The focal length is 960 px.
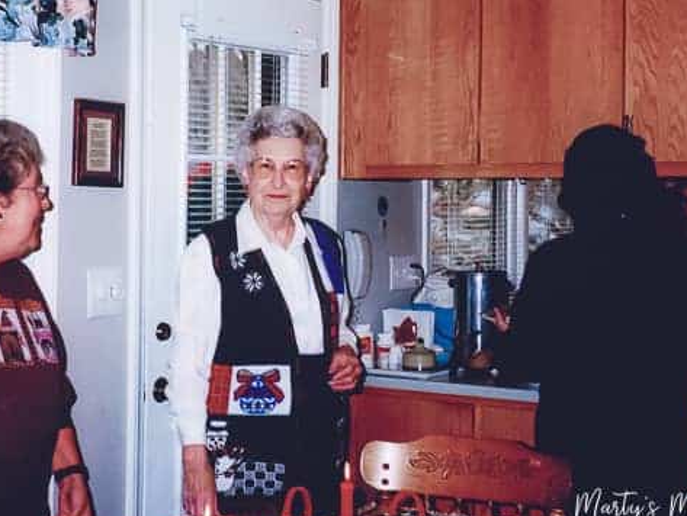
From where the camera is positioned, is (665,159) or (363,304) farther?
(363,304)

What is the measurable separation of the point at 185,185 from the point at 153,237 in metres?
0.20

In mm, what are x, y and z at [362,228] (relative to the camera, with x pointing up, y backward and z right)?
(103, -3419, 66)

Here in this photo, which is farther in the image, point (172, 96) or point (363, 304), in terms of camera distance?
point (363, 304)

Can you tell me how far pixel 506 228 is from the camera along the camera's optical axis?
3.76 m

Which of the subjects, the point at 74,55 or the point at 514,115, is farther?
the point at 514,115

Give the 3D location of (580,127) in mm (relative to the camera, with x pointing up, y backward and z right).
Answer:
(396, -2951, 715)

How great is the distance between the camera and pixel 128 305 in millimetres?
2670

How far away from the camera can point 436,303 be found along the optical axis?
3574 mm

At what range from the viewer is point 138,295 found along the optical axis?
268 cm

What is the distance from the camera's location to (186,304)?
7.60 ft

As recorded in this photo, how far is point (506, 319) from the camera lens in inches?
116

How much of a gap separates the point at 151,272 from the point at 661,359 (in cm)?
139

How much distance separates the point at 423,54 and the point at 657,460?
163 cm

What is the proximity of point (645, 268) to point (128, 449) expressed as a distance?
1478 millimetres

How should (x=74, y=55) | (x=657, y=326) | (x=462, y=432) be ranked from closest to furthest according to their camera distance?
(x=657, y=326)
(x=74, y=55)
(x=462, y=432)

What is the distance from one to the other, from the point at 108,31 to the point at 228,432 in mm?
1129

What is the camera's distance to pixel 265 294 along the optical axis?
238 centimetres

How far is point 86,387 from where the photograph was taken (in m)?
2.56

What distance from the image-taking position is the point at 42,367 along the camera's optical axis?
1.95m

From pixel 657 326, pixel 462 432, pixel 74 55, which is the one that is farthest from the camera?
pixel 462 432

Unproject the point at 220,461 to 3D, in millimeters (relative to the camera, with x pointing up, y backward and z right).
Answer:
(-495, -2332, -301)

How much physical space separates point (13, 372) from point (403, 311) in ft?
5.86
